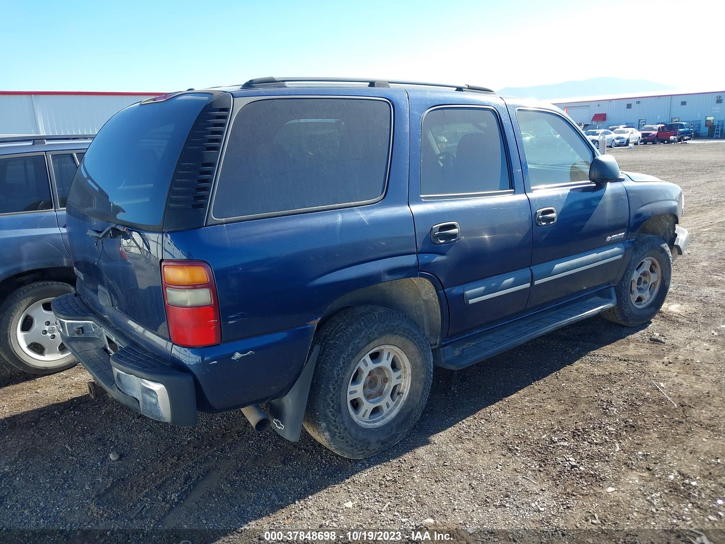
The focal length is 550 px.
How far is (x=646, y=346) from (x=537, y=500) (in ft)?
8.09

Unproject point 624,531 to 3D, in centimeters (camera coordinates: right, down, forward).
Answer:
(122, 121, 257)

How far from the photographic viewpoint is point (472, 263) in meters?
3.44

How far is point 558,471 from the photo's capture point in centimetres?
303

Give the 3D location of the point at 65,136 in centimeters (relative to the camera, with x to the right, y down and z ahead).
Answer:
(-277, -126, 515)

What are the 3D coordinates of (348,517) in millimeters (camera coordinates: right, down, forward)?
(-69, 1212, 2721)

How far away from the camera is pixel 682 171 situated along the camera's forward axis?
20.2 m

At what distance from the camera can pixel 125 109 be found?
3.61 m

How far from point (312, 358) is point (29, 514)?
5.34 ft

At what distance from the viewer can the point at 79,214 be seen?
10.9 ft

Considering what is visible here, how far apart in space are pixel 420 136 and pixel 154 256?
169 centimetres

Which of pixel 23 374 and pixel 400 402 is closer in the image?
pixel 400 402

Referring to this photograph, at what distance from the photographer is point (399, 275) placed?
3084 mm

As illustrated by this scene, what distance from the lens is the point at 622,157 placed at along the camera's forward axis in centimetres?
3045

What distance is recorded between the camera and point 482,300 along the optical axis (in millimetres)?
3580

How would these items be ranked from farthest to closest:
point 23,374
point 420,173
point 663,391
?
point 23,374, point 663,391, point 420,173

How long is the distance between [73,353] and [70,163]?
2.03 metres

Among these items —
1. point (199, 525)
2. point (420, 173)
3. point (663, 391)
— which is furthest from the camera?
point (663, 391)

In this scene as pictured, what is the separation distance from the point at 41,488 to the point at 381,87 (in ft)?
9.69

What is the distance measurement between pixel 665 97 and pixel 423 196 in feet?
213

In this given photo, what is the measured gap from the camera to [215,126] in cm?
258

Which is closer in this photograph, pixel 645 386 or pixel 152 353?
pixel 152 353

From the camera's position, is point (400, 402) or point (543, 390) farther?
point (543, 390)
